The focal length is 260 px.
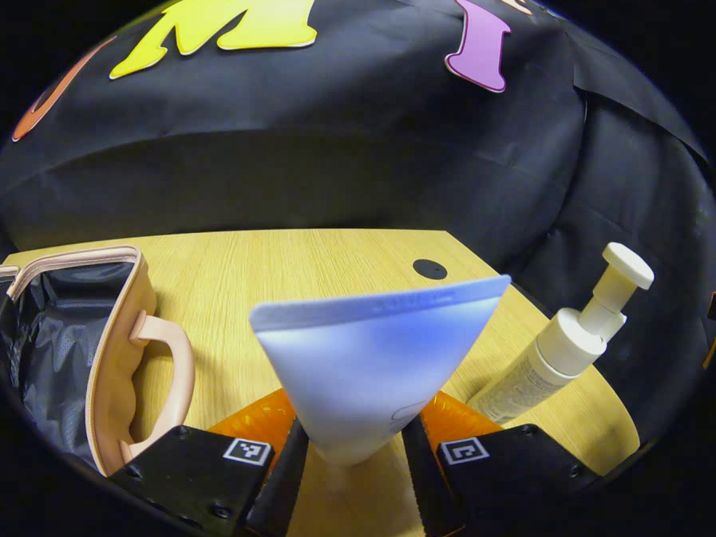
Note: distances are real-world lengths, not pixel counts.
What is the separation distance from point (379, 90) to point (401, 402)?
40.2cm

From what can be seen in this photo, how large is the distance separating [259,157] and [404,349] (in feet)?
1.132

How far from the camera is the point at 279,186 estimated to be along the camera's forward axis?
0.338m

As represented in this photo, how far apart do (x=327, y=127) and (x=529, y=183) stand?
0.442 metres

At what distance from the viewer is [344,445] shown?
88 millimetres

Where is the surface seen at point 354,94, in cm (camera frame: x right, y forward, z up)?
(-0.7, 27.7, 27.8)

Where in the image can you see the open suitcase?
(69, 342)

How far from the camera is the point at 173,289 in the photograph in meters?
0.236

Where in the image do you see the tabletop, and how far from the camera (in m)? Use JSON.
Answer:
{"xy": [268, 270], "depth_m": 0.289}

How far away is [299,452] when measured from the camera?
2.89 inches

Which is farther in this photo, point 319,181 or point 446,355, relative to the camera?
point 319,181

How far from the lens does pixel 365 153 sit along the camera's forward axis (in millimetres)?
342

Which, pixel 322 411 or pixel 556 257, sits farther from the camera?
pixel 556 257

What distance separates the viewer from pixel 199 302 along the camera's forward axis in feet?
0.750

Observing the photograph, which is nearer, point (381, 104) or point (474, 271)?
point (381, 104)

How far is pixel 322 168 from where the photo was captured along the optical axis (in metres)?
0.340

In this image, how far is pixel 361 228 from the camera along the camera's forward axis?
433 mm

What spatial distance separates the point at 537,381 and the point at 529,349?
2.5 cm

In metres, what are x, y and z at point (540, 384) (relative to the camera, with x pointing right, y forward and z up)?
(0.111, 0.109, -0.080)

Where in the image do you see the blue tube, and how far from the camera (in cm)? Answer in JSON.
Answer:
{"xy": [376, 358], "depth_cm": 5.4}
